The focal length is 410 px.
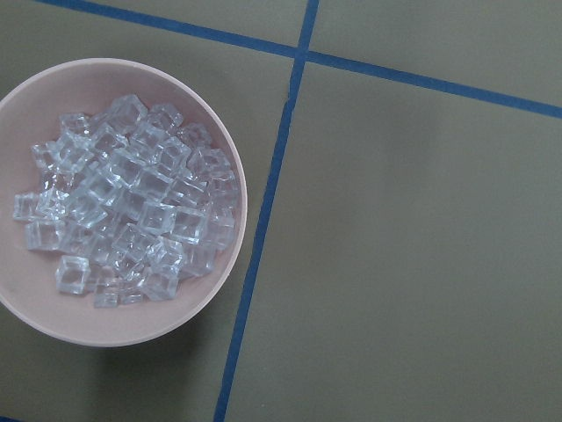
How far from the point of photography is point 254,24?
376 millimetres

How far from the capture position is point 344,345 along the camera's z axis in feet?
1.259

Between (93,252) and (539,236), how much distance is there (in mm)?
400

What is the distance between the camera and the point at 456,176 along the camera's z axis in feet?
1.243

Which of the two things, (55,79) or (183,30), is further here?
(183,30)

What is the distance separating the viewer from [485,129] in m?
0.377

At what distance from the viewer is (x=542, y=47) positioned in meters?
0.375

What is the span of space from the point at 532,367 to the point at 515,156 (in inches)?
7.86

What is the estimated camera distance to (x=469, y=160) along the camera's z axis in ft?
1.241

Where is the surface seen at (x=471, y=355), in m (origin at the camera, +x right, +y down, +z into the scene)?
(0.179, 0.138, 0.384)

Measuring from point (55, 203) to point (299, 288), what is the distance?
22.2 centimetres

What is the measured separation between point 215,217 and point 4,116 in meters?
0.167

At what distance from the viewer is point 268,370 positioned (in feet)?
1.261

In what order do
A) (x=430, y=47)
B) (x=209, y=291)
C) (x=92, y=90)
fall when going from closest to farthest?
(x=209, y=291) → (x=92, y=90) → (x=430, y=47)

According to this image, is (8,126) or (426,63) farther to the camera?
(426,63)

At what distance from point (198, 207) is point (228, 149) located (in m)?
0.065

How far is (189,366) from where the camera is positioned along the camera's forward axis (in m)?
0.384

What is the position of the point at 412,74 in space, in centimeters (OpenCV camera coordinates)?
(12.1, -12.5, 37.6)

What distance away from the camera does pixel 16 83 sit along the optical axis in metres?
0.378

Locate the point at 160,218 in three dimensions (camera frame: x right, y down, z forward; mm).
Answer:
(-97, 7, 323)

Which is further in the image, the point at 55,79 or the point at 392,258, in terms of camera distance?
the point at 392,258

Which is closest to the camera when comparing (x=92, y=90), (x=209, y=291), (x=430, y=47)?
(x=209, y=291)

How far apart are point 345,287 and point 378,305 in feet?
0.116
